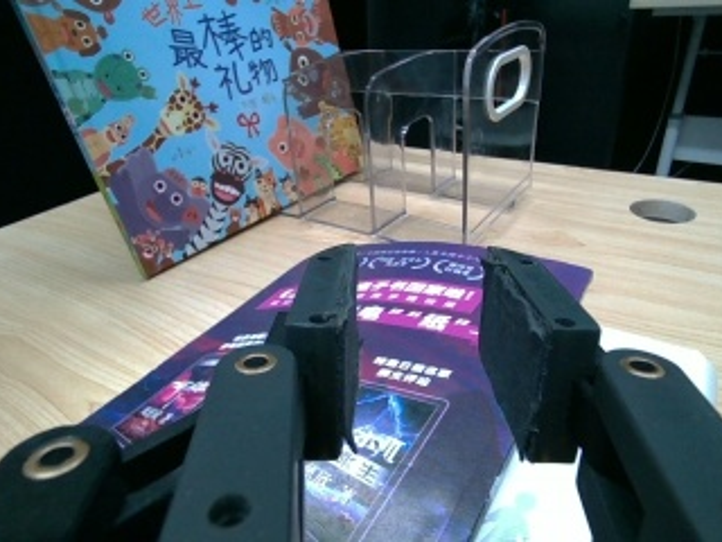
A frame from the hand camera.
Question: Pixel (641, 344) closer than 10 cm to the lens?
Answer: No

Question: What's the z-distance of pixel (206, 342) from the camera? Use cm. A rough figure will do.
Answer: 27 cm

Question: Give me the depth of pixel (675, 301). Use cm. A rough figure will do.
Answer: 29 cm

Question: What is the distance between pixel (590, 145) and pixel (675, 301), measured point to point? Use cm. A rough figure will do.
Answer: 148 cm

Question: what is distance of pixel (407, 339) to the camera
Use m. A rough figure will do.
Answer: 0.21 m

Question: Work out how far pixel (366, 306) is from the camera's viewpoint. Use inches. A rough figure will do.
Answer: 10 in

